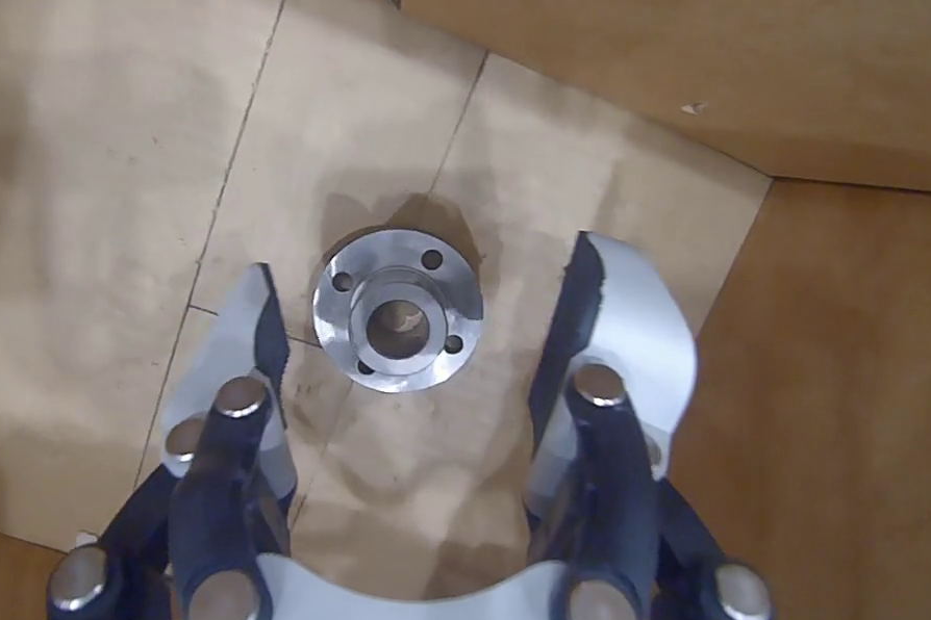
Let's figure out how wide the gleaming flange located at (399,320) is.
54 millimeters
